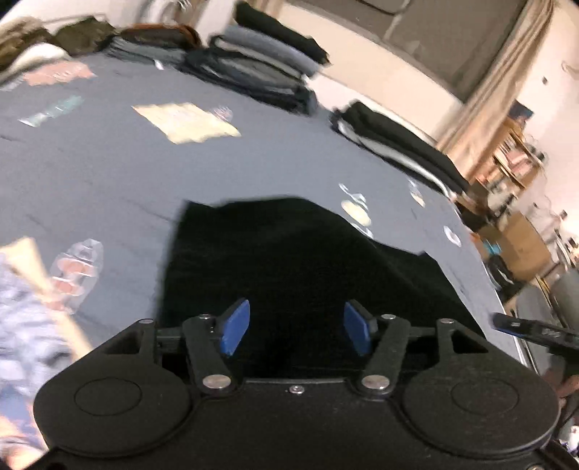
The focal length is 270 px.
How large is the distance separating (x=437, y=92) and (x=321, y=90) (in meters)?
0.87

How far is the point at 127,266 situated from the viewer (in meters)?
0.23

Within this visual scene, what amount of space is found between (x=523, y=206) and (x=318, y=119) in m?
2.01

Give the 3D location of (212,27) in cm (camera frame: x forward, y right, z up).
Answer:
(136.2, -57.6, 141.5)

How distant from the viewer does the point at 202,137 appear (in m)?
0.49

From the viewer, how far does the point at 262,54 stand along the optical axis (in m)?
0.71

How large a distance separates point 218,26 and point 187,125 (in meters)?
1.50

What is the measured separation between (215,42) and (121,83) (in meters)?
0.35

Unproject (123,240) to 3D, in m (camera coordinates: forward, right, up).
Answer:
(0.252, -0.189, -0.006)

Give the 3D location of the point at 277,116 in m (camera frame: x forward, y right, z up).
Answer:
(0.742, -0.057, 0.349)

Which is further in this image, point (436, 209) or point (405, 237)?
point (436, 209)

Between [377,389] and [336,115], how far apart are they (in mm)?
1036

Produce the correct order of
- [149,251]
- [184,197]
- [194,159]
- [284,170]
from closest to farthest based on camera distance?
[149,251] < [184,197] < [194,159] < [284,170]

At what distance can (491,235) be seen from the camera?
174.3 centimetres

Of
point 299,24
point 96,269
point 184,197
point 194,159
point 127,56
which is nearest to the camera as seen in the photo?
point 96,269

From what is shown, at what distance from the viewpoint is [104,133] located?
36.3cm

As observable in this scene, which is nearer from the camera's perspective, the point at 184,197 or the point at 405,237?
the point at 184,197

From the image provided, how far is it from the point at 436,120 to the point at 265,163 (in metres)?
1.80

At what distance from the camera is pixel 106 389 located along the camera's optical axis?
4.7 cm

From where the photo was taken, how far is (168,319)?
0.21 m

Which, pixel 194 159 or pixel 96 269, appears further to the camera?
pixel 194 159

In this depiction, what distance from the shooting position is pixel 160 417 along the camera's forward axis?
43mm

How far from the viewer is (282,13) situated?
1.33m
